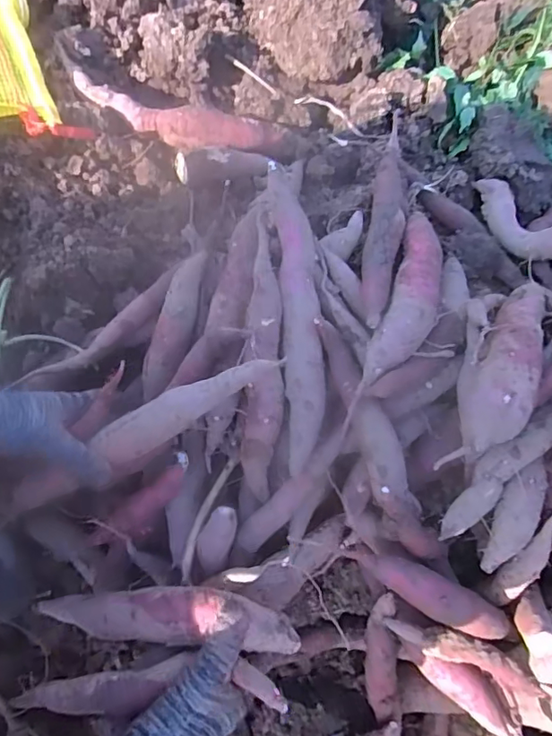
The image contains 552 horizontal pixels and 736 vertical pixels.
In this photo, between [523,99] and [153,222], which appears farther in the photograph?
[523,99]

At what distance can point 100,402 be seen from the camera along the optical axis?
0.453m

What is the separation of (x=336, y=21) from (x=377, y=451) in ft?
1.615

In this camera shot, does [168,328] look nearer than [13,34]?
Yes

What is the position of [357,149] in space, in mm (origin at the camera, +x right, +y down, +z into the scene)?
(91, -246, 620)

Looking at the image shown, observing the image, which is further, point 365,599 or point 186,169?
point 186,169

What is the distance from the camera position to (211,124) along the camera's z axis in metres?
0.588

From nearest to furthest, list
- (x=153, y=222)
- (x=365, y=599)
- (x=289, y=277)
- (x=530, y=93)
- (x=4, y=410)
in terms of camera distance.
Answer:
(x=4, y=410) < (x=289, y=277) < (x=365, y=599) < (x=153, y=222) < (x=530, y=93)

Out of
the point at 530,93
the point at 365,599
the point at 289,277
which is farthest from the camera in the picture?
the point at 530,93

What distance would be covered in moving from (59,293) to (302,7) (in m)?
0.425

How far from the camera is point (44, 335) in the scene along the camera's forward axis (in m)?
0.523

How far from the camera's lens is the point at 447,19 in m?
0.742

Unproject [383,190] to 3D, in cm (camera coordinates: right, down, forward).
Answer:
(9.7, -16.1, 50.0)

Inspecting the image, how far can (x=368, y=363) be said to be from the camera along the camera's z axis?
0.438m

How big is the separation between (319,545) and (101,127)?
1.522 feet

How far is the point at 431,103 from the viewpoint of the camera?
0.627 meters

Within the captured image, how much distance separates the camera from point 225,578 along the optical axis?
0.441 metres

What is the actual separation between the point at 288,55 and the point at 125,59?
19.7cm

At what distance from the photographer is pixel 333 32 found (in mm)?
622

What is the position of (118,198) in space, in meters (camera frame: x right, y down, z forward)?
(-0.160, -0.173, 0.565)

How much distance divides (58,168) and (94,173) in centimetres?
3.4

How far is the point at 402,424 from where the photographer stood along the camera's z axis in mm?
465

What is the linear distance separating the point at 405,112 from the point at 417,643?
0.551 m
